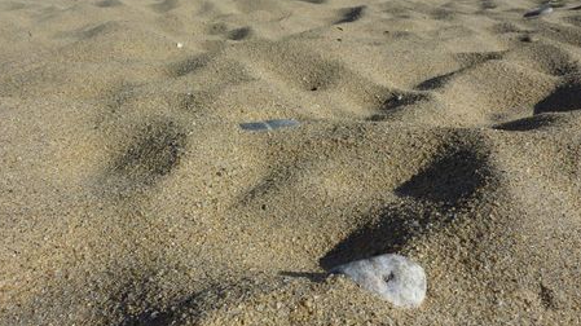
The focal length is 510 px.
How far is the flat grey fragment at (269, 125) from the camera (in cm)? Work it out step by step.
Opposite edges: (240, 128), (298, 122)
Real size: about 4.6 cm
Apparent size = sqrt((298 - 240)^2 + (128 - 122)^2) = 58 px
Depth = focal length * real size / apparent size = 510 * 4.6 / 58 = 40.4 cm
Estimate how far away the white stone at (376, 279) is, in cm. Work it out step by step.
Opposite edges: (344, 264), (420, 305)
Real size: about 4.3 cm
Apparent size = sqrt((420 - 344)^2 + (305 - 264)^2) = 86 px
Depth = focal length * real size / apparent size = 510 * 4.3 / 86 = 25.5 cm
